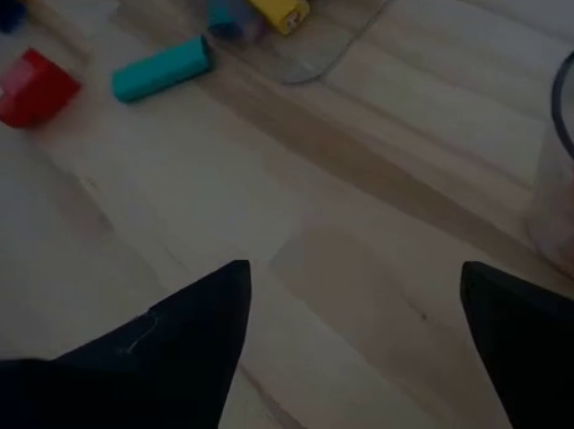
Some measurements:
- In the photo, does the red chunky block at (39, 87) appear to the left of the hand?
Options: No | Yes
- Yes
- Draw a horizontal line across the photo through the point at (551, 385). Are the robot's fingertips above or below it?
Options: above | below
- above
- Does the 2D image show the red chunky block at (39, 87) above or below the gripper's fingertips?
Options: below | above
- above
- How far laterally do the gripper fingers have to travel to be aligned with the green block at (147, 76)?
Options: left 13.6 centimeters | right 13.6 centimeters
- left 13.6 centimeters
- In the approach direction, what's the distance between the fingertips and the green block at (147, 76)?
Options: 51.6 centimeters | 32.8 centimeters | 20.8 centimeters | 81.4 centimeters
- 20.8 centimeters
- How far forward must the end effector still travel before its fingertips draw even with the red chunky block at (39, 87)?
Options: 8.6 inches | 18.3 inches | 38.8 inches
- 8.6 inches
